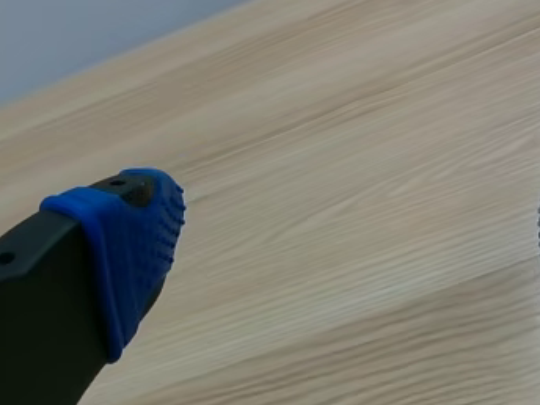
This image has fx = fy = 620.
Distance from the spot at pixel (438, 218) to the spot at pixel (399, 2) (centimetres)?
24.0 centimetres

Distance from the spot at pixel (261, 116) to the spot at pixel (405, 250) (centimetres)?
18.1 centimetres

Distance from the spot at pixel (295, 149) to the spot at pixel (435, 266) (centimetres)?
14.6 centimetres

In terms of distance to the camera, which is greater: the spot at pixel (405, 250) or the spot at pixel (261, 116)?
the spot at pixel (261, 116)

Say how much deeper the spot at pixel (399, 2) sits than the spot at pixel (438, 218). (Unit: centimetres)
15.7 centimetres

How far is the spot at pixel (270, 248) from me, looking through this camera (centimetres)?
39.1 centimetres

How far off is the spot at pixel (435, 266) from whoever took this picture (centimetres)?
33.7 centimetres

